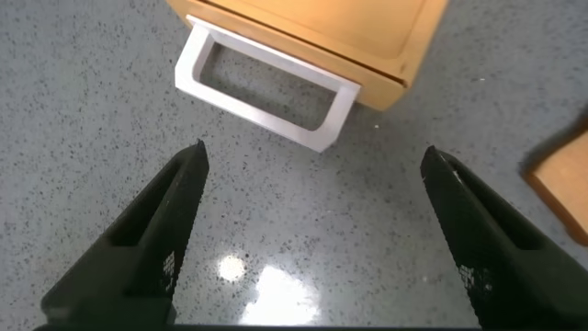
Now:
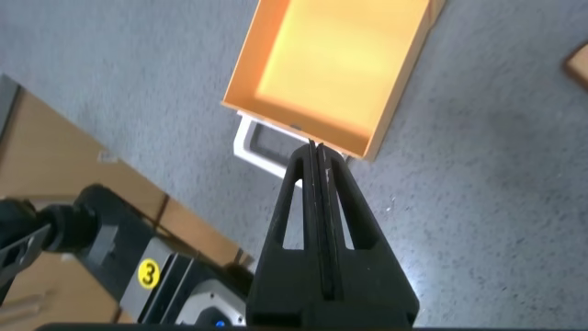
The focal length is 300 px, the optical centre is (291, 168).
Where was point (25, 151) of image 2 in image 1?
out of view
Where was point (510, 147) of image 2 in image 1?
hidden
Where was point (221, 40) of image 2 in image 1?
[81, 82]
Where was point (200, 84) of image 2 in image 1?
[45, 147]
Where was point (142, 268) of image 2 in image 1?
out of view
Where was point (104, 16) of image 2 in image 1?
out of view
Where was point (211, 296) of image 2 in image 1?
out of view
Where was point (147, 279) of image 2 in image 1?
out of view
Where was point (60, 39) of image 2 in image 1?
out of view
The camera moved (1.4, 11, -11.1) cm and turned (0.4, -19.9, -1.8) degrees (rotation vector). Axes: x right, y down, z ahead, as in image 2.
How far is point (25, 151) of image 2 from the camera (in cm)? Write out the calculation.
In image 1: out of view, so can't triangulate
Depth by eye ≈ 89.4 cm
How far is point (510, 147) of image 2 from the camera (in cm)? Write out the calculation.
In image 1: hidden, so can't triangulate
Depth by eye ≈ 29.7 cm
